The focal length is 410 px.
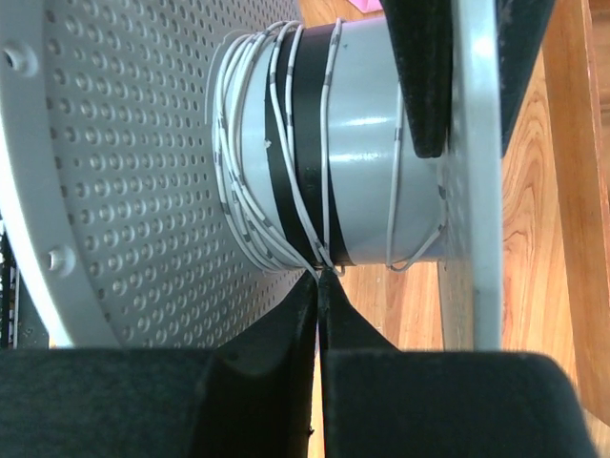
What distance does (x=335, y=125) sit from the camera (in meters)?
0.10

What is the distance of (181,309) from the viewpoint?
9.7cm

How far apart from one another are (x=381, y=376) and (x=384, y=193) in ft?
0.25

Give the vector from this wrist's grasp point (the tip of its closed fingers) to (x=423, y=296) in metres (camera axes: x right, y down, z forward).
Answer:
(0.093, 0.038, 0.187)

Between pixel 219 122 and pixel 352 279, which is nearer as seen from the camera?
pixel 219 122

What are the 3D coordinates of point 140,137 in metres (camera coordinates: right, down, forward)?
(-0.033, -0.019, 0.086)

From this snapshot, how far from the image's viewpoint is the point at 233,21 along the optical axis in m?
0.13

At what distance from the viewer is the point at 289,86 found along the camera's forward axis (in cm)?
10.6

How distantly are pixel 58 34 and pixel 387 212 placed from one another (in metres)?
0.08

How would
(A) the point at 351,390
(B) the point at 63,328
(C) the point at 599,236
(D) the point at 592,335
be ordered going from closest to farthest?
(A) the point at 351,390
(B) the point at 63,328
(C) the point at 599,236
(D) the point at 592,335

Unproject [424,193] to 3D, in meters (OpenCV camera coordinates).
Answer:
(0.030, -0.009, 0.102)

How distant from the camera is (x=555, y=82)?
314 millimetres

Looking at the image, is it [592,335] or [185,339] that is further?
[592,335]

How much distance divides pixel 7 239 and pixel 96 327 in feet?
1.03

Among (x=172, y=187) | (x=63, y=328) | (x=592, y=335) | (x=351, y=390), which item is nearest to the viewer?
(x=351, y=390)

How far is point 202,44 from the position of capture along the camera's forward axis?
108 millimetres

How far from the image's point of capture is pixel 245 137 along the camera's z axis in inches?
4.38

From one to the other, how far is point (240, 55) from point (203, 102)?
0.063 feet

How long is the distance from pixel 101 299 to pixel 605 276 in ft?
1.13

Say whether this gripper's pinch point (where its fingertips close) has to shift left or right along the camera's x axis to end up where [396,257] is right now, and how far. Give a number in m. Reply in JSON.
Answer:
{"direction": "right", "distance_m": 0.021}

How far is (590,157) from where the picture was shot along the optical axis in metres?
0.29

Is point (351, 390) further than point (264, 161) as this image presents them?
No

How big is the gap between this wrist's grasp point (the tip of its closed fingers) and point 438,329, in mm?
228

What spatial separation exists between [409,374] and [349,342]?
5.2cm

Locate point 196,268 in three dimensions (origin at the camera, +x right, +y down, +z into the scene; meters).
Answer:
(-0.027, 0.010, 0.105)

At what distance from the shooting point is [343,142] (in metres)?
0.10

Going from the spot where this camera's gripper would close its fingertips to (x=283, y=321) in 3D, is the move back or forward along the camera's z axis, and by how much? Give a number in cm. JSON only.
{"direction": "back", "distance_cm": 5.3}
